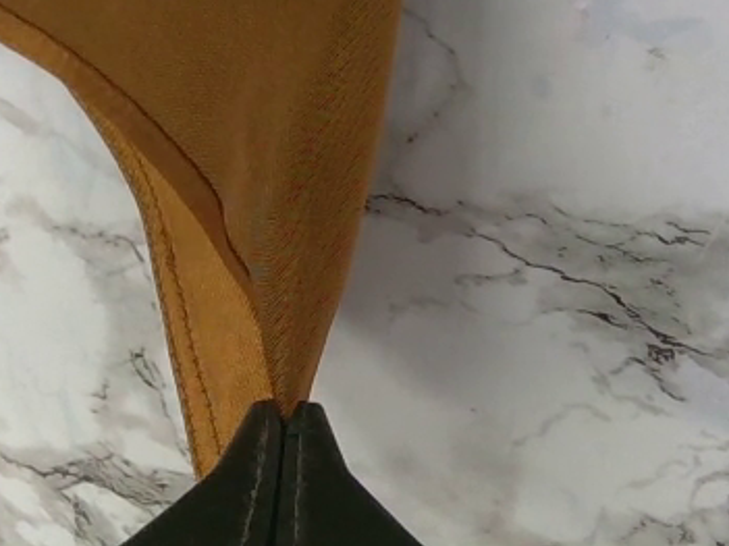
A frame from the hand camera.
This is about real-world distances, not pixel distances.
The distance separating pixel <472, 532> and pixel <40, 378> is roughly 14.0 centimetres.
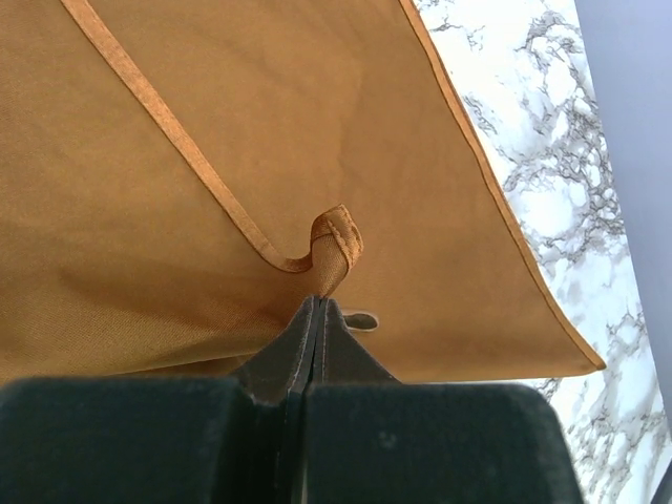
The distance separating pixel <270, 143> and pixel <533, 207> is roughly 23.3 centimetres.
